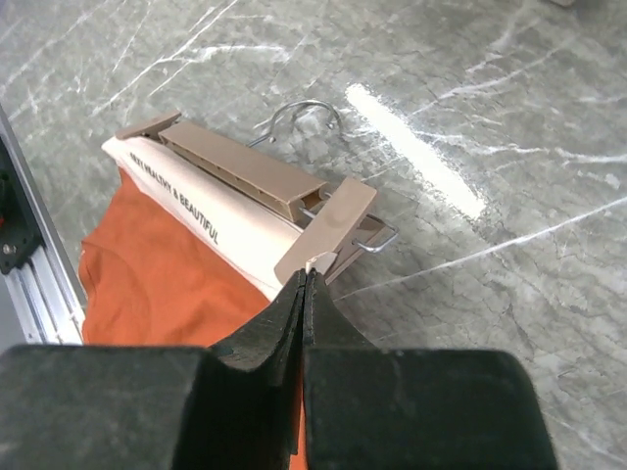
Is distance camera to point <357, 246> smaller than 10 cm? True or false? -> False.
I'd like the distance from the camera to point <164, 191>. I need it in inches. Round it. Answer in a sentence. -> From the viewpoint of this photo, point <164, 191> is 10 in away.
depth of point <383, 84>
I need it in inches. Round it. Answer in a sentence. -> From the viewpoint of this photo, point <383, 84> is 11 in away.
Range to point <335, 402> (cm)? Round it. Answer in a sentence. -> Measured from the camera, point <335, 402> is 3 cm away.
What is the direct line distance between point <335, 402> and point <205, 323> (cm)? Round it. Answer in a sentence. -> From point <335, 402> to point <205, 323> it is 31 cm.
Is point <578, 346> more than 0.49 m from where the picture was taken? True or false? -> False.
